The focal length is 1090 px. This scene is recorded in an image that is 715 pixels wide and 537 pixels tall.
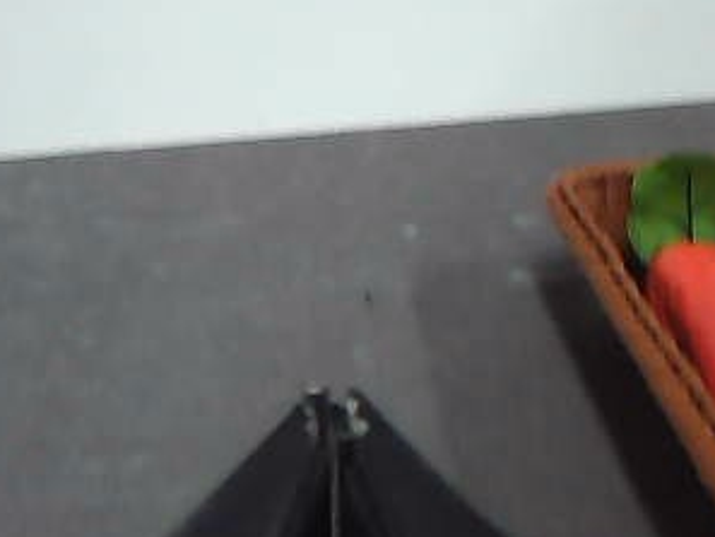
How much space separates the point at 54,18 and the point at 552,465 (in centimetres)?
48.7

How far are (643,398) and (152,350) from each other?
21.5 cm

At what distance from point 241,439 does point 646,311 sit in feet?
0.532

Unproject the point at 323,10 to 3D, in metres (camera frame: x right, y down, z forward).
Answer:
(-0.023, -0.177, 0.739)

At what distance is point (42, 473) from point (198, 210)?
26.5 cm

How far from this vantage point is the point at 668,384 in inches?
13.11

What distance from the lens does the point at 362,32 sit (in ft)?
2.451

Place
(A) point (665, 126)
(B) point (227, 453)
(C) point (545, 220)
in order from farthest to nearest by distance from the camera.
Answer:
(A) point (665, 126) > (C) point (545, 220) > (B) point (227, 453)

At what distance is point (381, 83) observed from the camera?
76.4 cm

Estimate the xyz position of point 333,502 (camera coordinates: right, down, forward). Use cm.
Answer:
(-0.3, 2.5, 11.9)

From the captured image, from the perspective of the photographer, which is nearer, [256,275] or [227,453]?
[227,453]

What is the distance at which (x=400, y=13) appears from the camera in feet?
2.438

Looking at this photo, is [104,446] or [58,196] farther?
[58,196]

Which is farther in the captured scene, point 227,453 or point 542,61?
point 542,61

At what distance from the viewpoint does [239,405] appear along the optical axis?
45.1 cm

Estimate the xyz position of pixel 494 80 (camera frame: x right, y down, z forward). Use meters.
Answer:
(0.097, -0.134, 0.771)

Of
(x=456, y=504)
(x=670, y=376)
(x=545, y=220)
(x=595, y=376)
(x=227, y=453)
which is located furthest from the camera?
(x=545, y=220)

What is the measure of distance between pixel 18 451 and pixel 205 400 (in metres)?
0.076

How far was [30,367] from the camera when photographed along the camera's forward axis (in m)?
0.491

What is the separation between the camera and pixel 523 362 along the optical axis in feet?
1.543

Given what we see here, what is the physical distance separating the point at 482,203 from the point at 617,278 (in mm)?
243

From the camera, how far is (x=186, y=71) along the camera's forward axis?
748mm

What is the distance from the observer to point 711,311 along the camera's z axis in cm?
41.2
